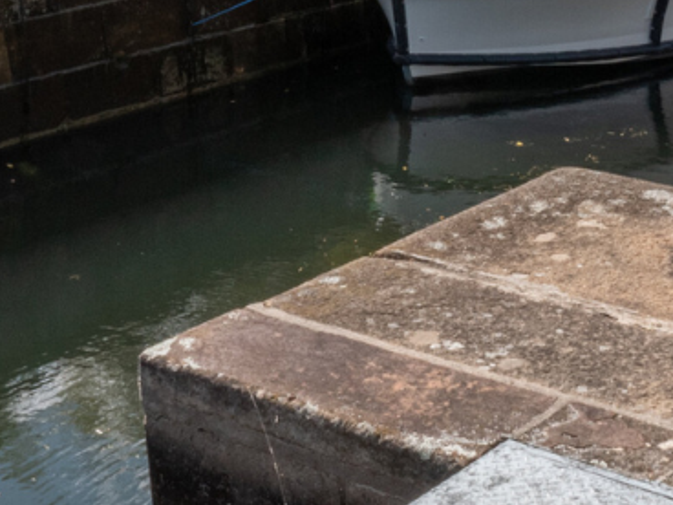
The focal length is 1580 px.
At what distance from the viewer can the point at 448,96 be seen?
13444 mm

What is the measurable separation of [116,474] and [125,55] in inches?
262

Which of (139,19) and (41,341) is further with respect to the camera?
(139,19)

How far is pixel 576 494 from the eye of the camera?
3.23 meters

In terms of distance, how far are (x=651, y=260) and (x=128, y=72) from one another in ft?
29.6

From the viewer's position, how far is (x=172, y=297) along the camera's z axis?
9361 mm

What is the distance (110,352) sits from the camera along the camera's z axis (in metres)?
8.56

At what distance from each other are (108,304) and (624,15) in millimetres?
5974

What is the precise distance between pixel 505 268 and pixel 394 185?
6903mm

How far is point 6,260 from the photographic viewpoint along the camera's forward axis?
10.1m

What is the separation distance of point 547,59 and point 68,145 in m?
3.97

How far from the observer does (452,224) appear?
5103 millimetres

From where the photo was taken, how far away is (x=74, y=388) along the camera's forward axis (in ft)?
26.5

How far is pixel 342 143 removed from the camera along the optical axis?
12.7 metres

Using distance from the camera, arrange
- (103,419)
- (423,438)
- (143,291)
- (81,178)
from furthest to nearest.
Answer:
1. (81,178)
2. (143,291)
3. (103,419)
4. (423,438)

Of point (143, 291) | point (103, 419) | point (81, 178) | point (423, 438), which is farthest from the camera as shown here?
point (81, 178)

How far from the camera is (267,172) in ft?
39.1

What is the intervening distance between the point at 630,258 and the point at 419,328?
2.68 ft

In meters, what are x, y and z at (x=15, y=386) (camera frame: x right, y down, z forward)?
(-1.59, 0.67, 8.16)

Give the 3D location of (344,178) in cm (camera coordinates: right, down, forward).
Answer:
(7, -55, 1172)

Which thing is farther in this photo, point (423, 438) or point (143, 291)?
point (143, 291)

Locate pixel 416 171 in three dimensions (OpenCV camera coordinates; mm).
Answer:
(603, -613, 11911)

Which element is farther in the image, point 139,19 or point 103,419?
point 139,19
